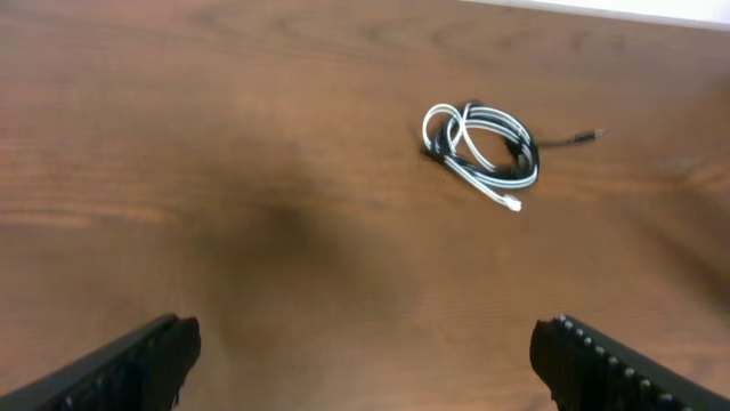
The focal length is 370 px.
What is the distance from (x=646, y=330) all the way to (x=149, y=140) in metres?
0.498

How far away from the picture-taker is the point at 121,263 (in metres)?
0.278

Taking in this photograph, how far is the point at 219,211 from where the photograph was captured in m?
0.314

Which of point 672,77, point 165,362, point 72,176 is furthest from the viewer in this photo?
point 672,77

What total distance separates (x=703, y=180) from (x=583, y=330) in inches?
21.98

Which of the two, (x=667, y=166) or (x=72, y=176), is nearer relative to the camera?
(x=72, y=176)

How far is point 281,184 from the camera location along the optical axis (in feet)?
1.114

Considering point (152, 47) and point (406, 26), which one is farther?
point (406, 26)

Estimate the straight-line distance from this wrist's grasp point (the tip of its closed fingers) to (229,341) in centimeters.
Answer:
21.2

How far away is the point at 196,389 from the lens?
9.92 inches

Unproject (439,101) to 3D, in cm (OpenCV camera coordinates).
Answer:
(8.5, -12.4, 43.7)

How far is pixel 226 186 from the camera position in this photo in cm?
32.6

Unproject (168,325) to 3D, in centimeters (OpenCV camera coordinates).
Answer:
(-4.8, 2.9, 8.9)

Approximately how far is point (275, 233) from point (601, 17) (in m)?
0.659

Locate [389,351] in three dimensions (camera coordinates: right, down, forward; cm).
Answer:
(1.7, 11.5, 29.3)

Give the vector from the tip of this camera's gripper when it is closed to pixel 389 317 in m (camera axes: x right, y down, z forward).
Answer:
(0.019, 0.058, 0.210)

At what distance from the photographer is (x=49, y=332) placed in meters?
0.248

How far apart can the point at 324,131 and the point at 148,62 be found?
190 millimetres

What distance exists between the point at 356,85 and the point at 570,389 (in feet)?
1.259

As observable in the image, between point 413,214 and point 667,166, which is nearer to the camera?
point 413,214

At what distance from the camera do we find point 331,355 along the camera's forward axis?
28.2 centimetres

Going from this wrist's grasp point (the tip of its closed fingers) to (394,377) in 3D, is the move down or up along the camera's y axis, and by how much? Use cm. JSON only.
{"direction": "down", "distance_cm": 9.8}

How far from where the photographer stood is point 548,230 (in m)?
0.383

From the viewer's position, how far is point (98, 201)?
296mm

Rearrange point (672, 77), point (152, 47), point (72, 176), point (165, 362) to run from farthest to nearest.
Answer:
point (672, 77), point (152, 47), point (72, 176), point (165, 362)

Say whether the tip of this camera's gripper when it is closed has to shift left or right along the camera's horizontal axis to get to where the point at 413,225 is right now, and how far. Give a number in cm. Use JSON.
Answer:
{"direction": "right", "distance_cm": 4.4}

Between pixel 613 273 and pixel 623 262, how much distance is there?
23mm
